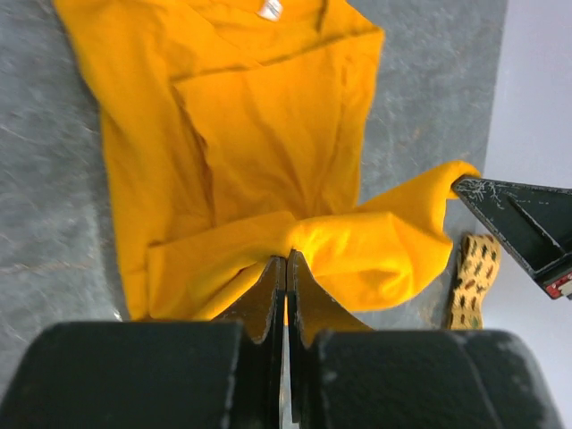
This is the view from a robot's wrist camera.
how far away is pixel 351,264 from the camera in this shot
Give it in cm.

17.3

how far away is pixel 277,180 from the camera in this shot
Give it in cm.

30.5

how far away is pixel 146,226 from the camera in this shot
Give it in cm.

23.2

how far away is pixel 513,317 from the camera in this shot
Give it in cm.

70.5

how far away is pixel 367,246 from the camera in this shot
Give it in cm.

17.6

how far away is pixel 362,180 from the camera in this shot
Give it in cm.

39.9

